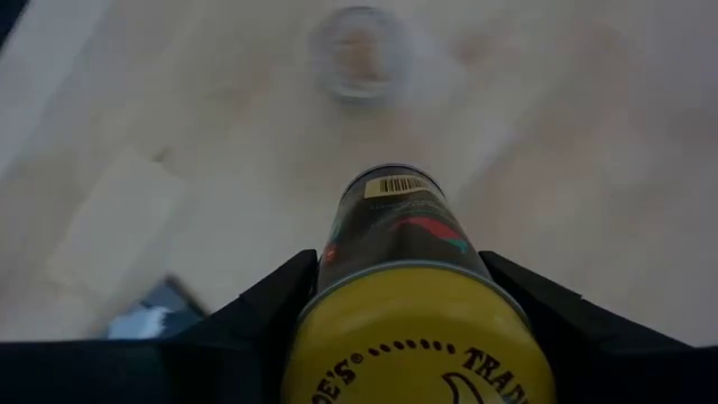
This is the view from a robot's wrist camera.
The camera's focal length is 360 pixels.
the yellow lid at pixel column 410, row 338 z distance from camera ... 59 millimetres
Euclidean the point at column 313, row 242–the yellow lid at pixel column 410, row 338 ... 171 millimetres
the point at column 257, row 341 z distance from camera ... 59 millimetres
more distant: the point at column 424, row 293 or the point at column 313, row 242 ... the point at column 313, row 242
